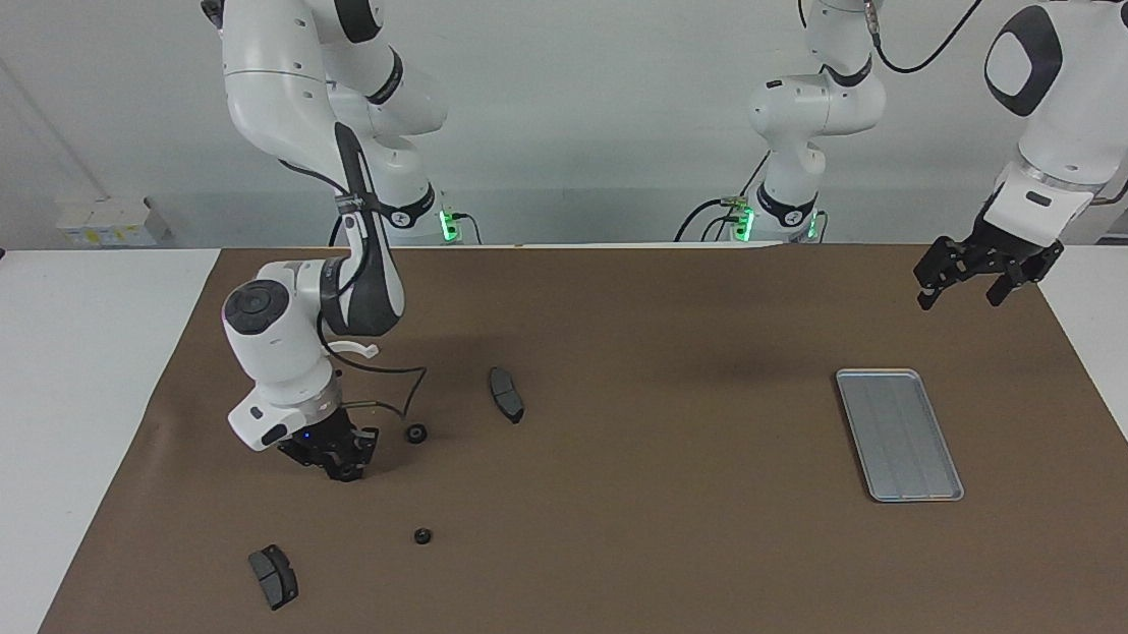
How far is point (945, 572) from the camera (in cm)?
87.8
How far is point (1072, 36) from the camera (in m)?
0.550
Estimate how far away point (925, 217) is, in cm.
204.8
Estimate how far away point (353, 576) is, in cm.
85.8
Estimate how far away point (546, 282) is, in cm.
119.3
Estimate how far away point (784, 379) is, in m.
1.070
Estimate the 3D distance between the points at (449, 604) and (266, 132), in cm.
62.7
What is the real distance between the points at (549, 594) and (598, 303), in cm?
53.5
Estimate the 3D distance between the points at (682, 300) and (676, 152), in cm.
81.9
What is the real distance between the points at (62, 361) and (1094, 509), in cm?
167.5
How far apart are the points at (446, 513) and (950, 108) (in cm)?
172.4
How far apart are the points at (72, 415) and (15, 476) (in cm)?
11.2
